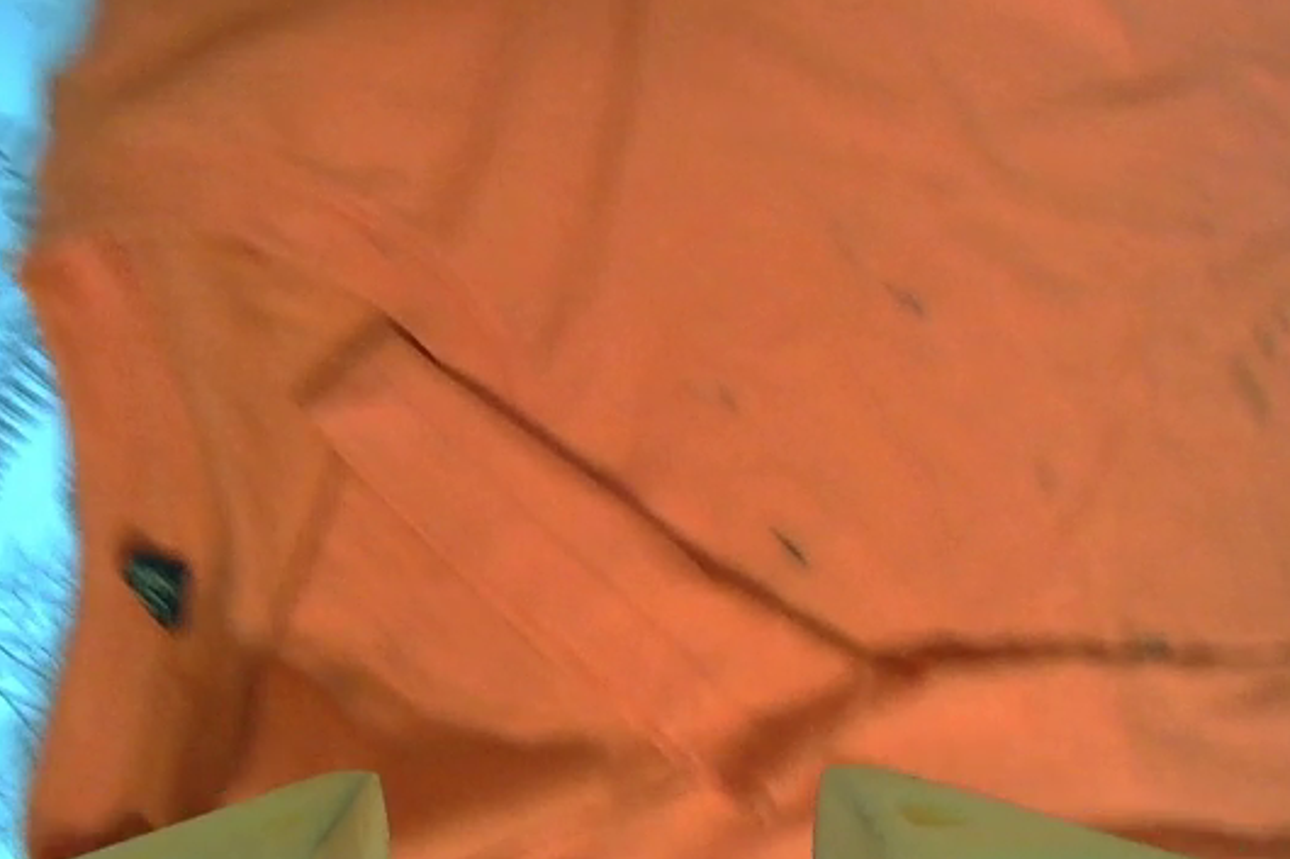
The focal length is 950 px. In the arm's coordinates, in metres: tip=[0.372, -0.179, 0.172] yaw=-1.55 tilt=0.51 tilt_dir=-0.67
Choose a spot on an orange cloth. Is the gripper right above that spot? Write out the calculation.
Orange cloth: pixel (682, 341)
Spot straight below the gripper: (391, 567)
Gap right in the image ≈ 0.080 m
Gap up in the image ≈ 0.056 m
Image right, in the arm's axes = (cos(yaw), sin(yaw)) = (cos(-1.55), sin(-1.55)) = (0.021, -1.000)
Image up, in the arm's axes = (-sin(yaw), cos(yaw)) = (1.000, 0.021)
Move = gap right * image right + gap up * image up = 0.080 * (0.021, -1.000) + 0.056 * (1.000, 0.021) = (0.058, -0.079) m
Target = tip + move = (0.372, -0.179) + (0.058, -0.079) = (0.430, -0.258) m
Length of the move = sqrt(0.058^2 + (-0.079)^2) = 0.098 m
Lined up (within 0.02 m)? 0.098 >= 0.02, so no
